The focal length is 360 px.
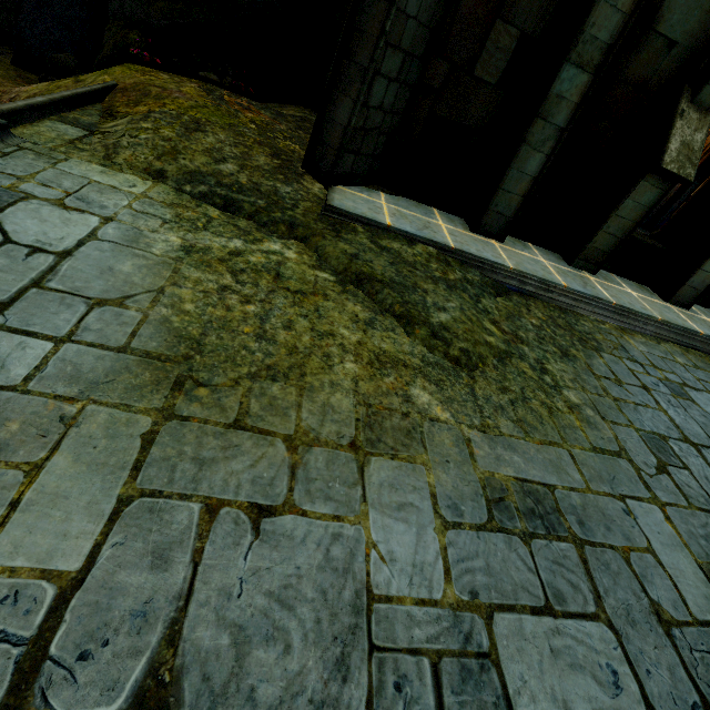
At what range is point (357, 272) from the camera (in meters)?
4.41

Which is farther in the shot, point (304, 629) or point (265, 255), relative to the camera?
point (265, 255)

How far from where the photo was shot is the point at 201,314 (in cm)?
312

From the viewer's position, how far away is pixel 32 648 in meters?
1.43

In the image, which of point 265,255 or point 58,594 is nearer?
point 58,594

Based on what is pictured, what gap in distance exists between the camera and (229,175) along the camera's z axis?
200 inches

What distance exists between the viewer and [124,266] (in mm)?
3219

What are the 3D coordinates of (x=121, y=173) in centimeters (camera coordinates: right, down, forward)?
(-290, -225, 441)

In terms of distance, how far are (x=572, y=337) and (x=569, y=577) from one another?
395 centimetres

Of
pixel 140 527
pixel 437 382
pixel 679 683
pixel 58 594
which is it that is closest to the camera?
pixel 58 594

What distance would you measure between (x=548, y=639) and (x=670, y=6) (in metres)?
8.25

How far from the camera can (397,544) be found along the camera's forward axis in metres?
2.23

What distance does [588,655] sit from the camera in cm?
214

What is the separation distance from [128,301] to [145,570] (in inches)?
82.7

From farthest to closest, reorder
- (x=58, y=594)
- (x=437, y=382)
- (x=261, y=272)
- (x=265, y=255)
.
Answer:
(x=265, y=255) → (x=261, y=272) → (x=437, y=382) → (x=58, y=594)

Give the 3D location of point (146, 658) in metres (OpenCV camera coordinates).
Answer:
(-0.89, 1.30, 1.52)

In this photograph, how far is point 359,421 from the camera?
2.84 meters

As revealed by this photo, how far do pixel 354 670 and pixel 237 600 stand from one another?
2.15ft

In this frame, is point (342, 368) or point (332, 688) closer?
point (332, 688)

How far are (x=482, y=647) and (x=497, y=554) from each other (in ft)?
1.90

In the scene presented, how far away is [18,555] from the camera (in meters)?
1.60

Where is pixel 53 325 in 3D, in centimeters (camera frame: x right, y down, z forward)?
(-214, -21, 253)

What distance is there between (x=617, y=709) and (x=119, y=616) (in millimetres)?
2664
